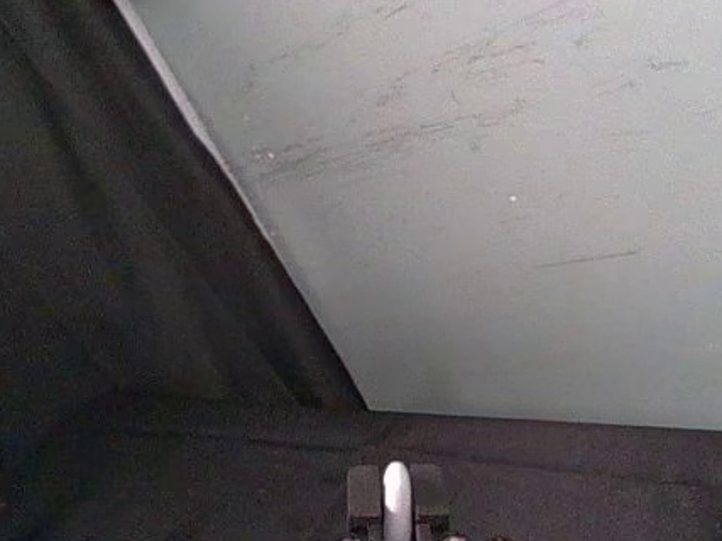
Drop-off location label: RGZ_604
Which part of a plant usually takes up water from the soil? The roots
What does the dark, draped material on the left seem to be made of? It seems to be made of fabric.
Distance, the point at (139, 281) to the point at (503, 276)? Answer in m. 0.510 metres
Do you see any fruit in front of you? No, there isn't any.
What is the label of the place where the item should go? RGZ_604
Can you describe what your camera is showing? A pale grey, scuffed flat surface sits next to dark, draped material, with part of a gripper visible at the bottom edge.
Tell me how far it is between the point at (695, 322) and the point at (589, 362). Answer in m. 0.145 metres
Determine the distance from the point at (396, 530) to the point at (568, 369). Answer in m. 0.738 metres
